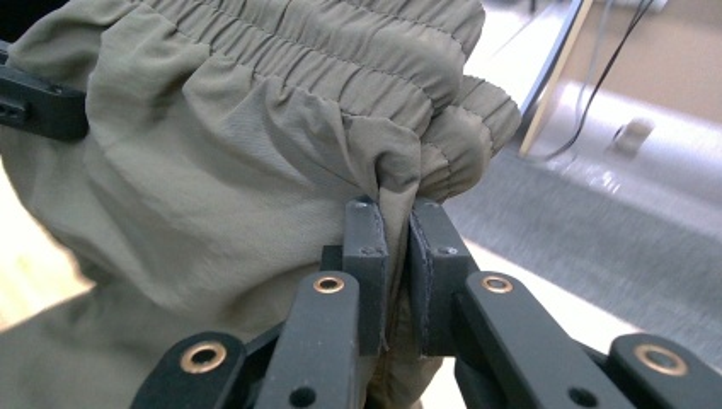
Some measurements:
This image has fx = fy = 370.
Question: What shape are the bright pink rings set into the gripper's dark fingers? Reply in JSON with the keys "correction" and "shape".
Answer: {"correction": "The rings are brass-coloured, not bright pink.", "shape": "round"}

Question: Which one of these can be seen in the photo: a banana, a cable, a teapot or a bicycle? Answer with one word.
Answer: Cable

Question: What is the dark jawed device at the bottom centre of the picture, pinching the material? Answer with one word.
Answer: Gripper

Question: Find out if the spot at (424, 51) is farther than 18cm from the camera
Yes or no?
Answer: no

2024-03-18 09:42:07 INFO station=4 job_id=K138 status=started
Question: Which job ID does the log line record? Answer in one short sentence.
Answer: The job ID is K138.

Question: Tell me how far into the scene the spot at (630, 126) sits, measured from the camera. [centimeters]
Answer: 140.1cm

Question: does the gathered cloth at (256, 145) sit further than 18cm away from the lens
Yes or no?
Answer: no

